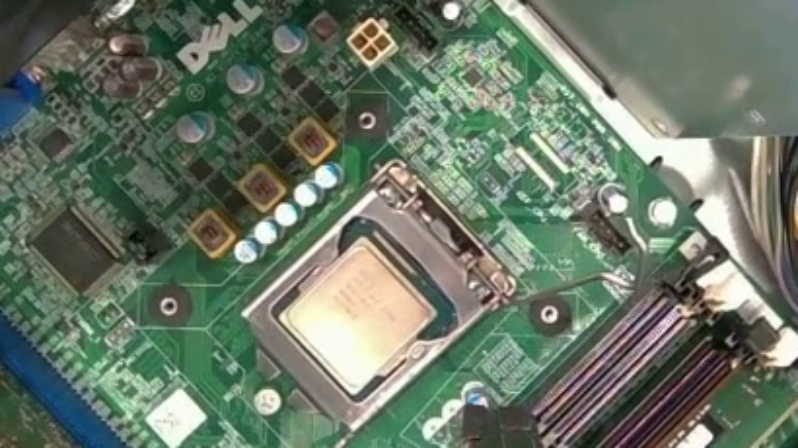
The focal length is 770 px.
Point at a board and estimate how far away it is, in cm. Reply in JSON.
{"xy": [475, 110], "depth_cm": 22.1}
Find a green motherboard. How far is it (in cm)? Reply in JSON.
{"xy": [302, 215], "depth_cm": 21.4}
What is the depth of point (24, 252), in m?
0.213
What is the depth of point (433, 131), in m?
0.220
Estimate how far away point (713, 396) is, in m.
0.213
